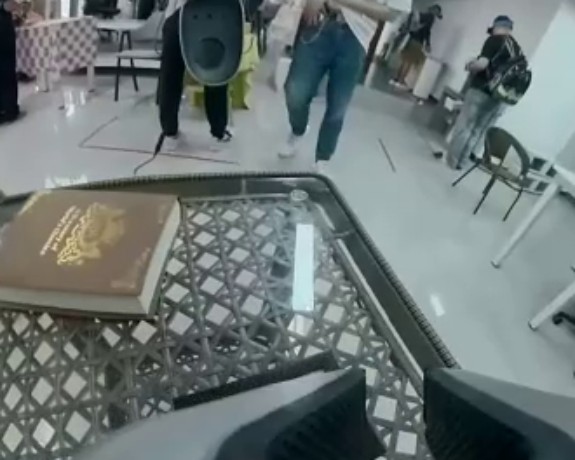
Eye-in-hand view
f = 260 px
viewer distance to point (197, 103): 97.2 inches
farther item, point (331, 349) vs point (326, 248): point (326, 248)
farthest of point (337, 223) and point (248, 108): point (248, 108)
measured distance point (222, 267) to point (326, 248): 5.9 inches
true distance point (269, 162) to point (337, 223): 59.4 inches
